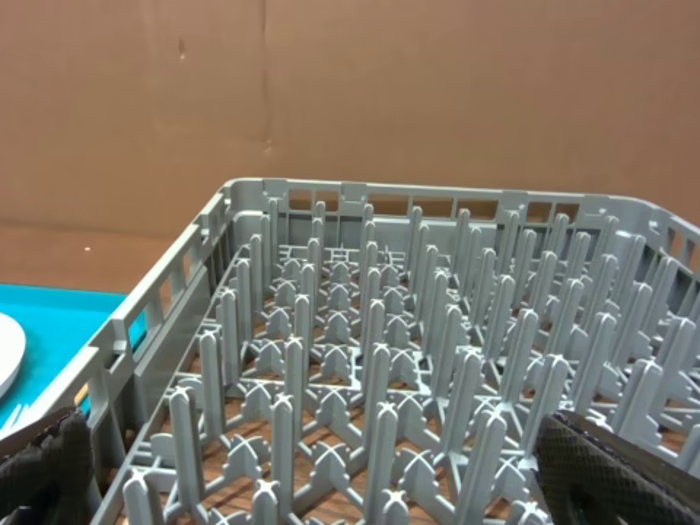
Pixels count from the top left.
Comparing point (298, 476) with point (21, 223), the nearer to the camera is point (298, 476).
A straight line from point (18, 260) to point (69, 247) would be 6.1 cm long.
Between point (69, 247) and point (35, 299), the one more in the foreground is point (35, 299).
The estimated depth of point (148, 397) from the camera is 30.3 cm.
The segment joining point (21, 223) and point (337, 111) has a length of 49.4 cm.
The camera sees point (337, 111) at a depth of 55.6 cm.
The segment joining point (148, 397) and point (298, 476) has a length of 11.0 cm.
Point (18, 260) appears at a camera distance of 55.4 cm.
